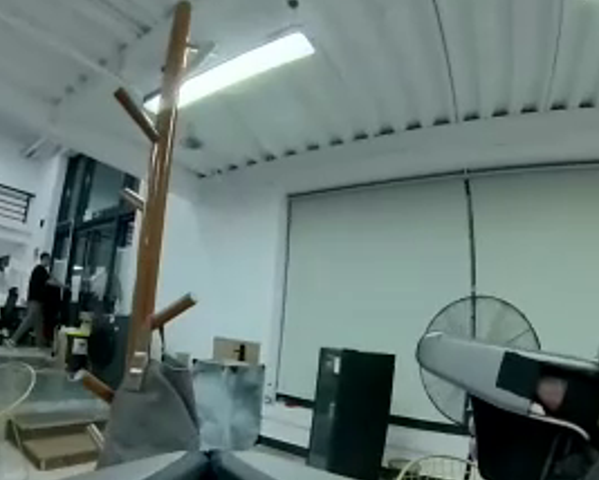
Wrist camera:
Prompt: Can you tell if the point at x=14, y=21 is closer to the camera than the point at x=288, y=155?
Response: Yes.

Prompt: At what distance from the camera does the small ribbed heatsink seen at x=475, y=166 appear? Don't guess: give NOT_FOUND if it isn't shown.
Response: NOT_FOUND

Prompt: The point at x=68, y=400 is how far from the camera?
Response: ~2.93 m.

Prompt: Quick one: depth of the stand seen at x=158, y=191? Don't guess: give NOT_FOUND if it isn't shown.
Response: ~0.49 m.

